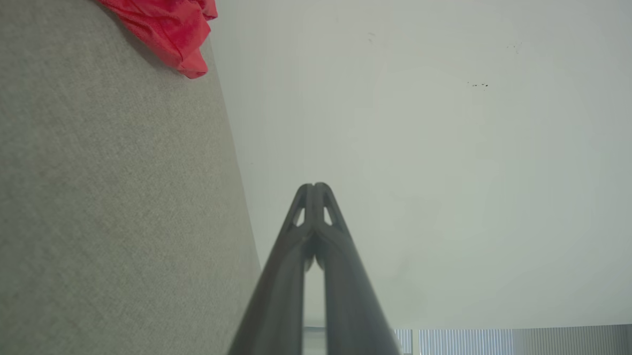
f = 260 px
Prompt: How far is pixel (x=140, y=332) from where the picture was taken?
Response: 19.1 centimetres

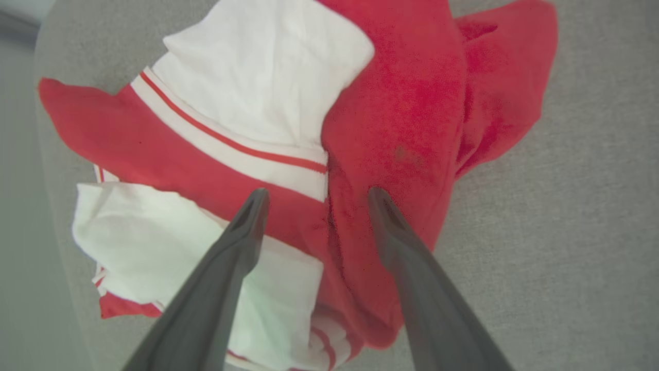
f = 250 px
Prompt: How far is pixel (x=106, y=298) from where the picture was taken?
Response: 16.6 centimetres

